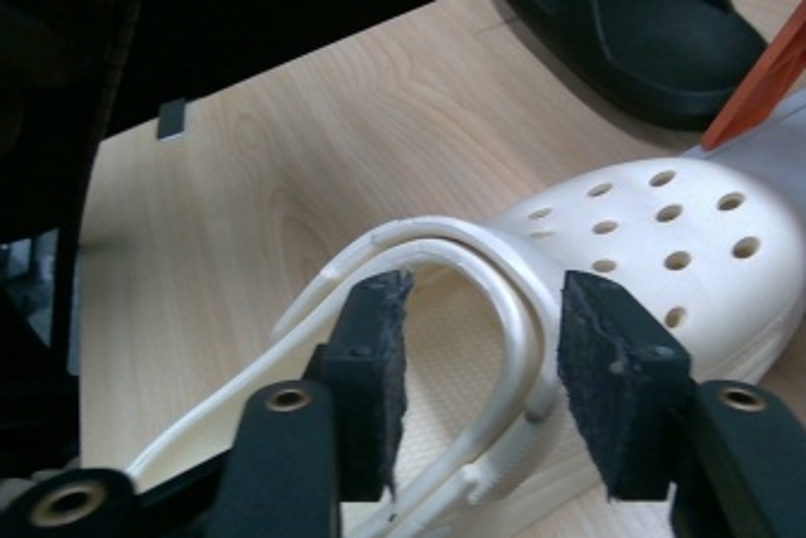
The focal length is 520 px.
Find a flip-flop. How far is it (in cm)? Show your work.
Position in the image: (673, 225)
Endpoints: (385, 224), (562, 500)
Apparent size = √((562 − 385)² + (500 − 224)²) = 328 px
Real size ≈ 11.2 cm
Depth = focal length × real size ÷ apparent size = 520 × 11.2 ÷ 328 = 17.8 cm
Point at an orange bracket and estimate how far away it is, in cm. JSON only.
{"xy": [771, 82], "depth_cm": 24.4}
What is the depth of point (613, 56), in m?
0.293
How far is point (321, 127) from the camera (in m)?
0.351
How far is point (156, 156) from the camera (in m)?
0.368
